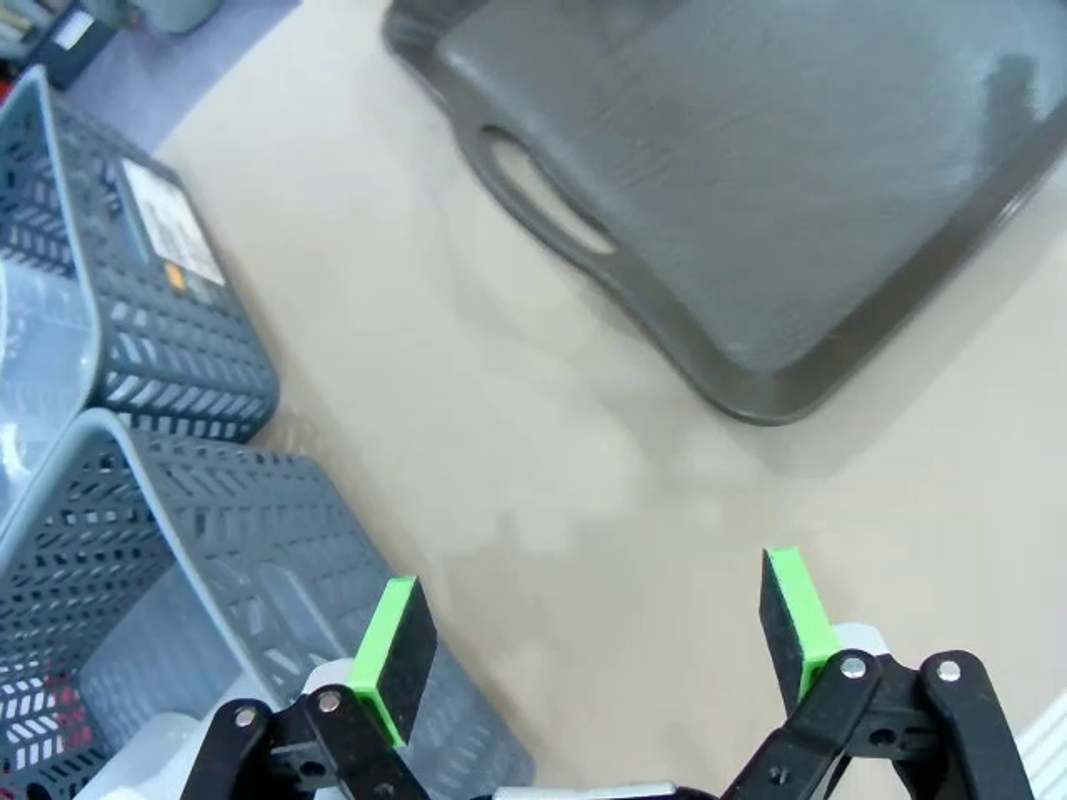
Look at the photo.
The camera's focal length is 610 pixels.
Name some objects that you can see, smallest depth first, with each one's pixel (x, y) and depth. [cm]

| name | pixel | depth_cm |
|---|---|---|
| gray plastic basket | [175, 349] | 21.1 |
| gray plastic tray | [777, 189] | 24.3 |
| gray plastic basket | [142, 574] | 27.6 |

